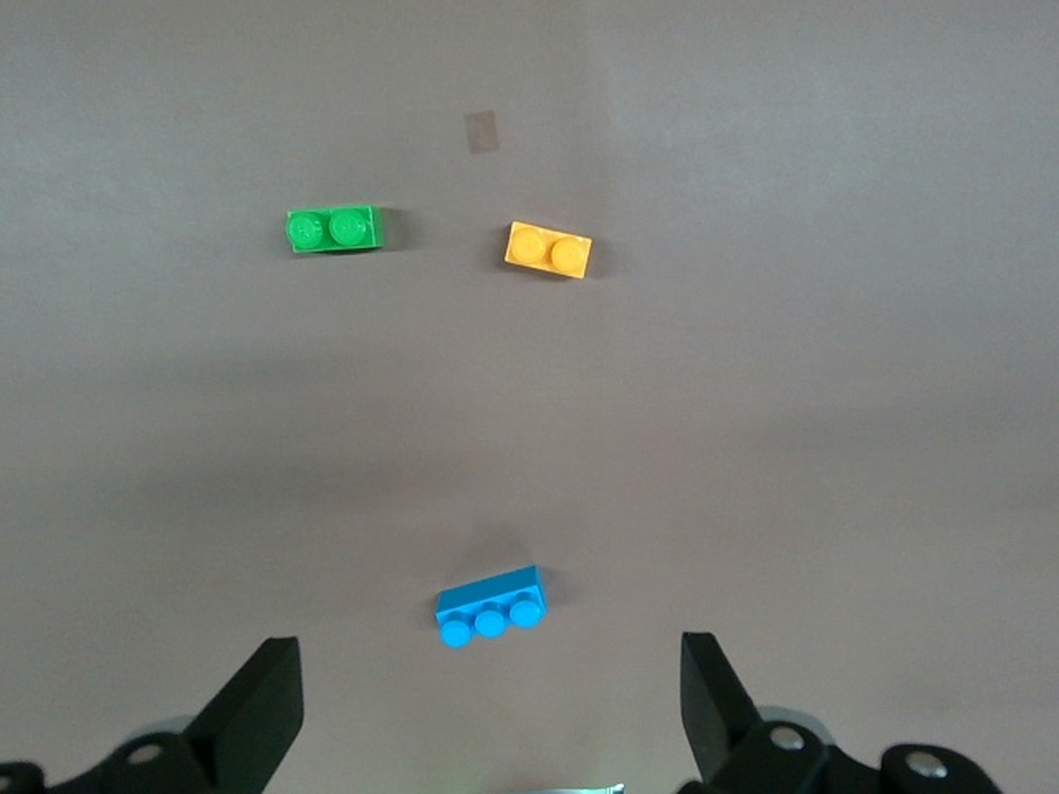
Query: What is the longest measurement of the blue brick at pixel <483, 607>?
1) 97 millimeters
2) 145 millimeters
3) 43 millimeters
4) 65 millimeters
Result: 1)
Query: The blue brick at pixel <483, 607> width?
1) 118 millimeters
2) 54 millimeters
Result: 2)
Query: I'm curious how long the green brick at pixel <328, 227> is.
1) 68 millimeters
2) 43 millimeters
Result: 1)
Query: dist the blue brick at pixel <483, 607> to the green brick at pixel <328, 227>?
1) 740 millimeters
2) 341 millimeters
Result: 2)
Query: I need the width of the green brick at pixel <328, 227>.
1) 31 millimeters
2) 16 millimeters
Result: 1)
